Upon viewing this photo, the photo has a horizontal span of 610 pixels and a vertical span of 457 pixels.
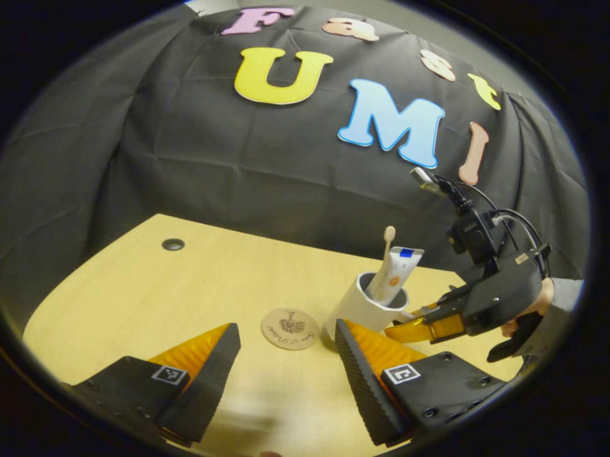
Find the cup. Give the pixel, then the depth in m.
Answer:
(362, 308), 0.246 m

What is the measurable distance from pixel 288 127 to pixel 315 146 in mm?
128

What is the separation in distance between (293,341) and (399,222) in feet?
2.301

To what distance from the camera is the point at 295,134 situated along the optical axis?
0.671 meters

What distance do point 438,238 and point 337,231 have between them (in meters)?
0.511

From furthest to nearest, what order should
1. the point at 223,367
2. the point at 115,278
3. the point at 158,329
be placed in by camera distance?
the point at 115,278
the point at 158,329
the point at 223,367

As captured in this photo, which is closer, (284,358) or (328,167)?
(284,358)

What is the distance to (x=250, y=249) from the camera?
549 mm

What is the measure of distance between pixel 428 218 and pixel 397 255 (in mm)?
713

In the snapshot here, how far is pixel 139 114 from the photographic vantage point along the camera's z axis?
525mm

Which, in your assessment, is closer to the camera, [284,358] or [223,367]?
[223,367]

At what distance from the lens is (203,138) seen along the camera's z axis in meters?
0.633

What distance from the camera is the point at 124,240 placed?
382 mm

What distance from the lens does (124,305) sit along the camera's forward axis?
0.738ft

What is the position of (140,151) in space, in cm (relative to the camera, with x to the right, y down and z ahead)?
(-68.8, -38.7, 59.7)

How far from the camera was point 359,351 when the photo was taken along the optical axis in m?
0.095

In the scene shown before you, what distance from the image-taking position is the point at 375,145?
694 mm

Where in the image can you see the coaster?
(290,328)

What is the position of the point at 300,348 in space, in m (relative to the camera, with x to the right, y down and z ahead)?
(-0.002, 0.225, 0.283)
